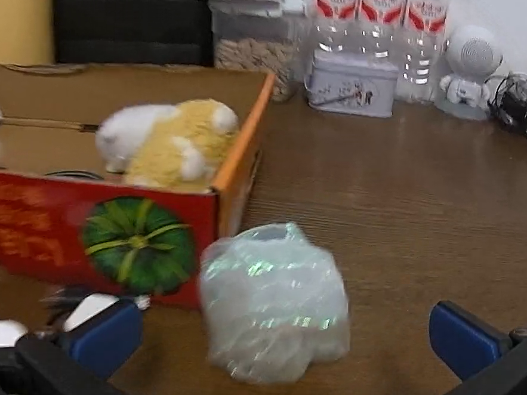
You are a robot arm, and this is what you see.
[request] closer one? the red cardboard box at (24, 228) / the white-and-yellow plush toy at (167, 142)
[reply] The red cardboard box
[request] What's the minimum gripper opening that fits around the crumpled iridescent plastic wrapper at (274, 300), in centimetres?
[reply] Roughly 5.8cm
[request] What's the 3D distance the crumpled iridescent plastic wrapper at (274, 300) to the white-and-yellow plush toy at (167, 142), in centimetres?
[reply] Roughly 14.4cm
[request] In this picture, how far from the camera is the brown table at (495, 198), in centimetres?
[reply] Roughly 36.5cm
